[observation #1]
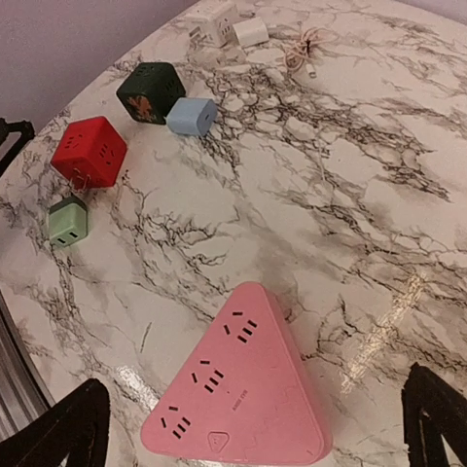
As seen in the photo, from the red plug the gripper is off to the right.
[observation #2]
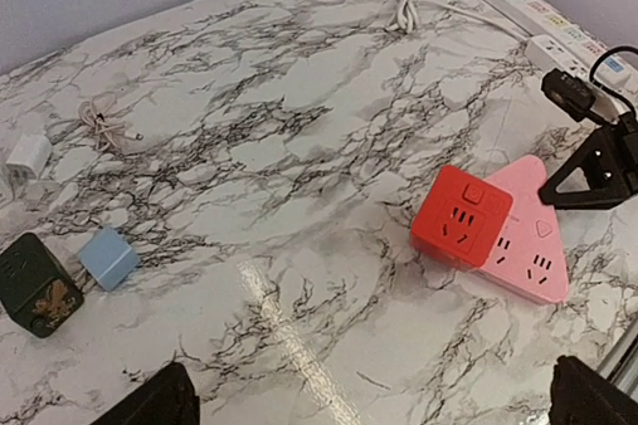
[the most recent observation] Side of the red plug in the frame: right.
